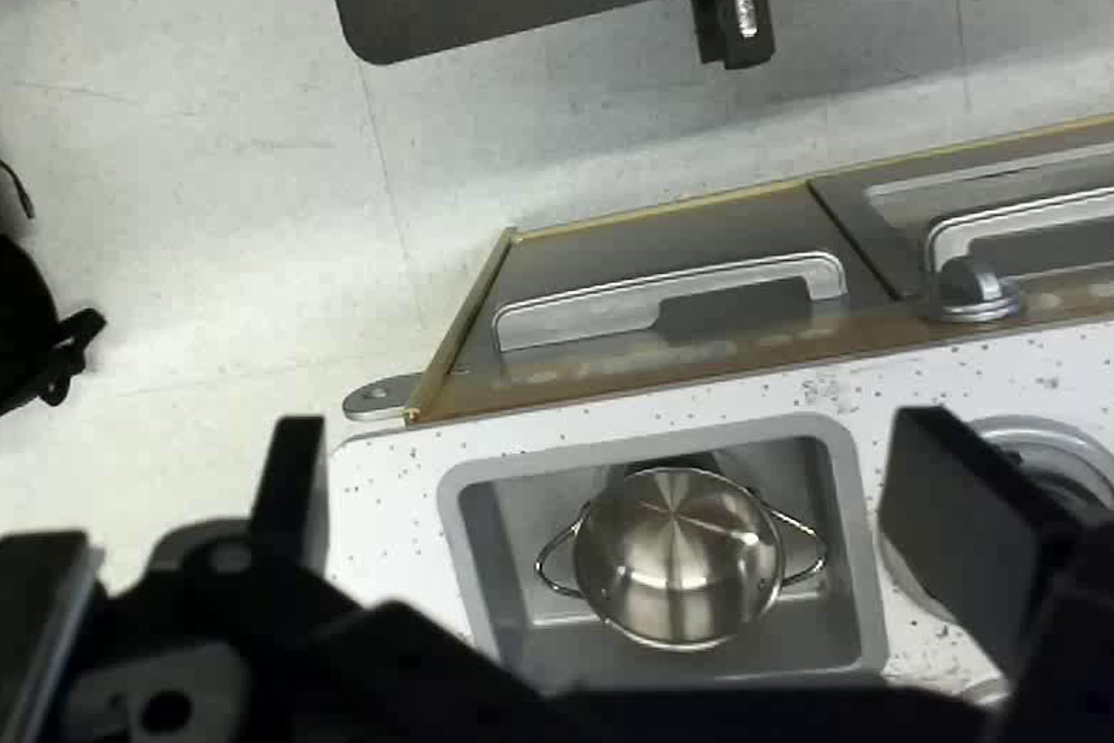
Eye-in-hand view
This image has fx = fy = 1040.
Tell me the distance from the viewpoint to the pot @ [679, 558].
approximately 71.3 cm
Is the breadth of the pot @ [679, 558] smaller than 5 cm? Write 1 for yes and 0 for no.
0
